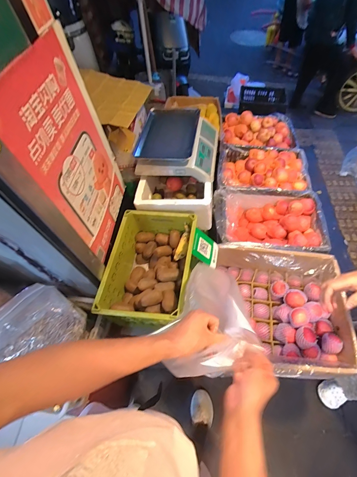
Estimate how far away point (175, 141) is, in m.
1.01
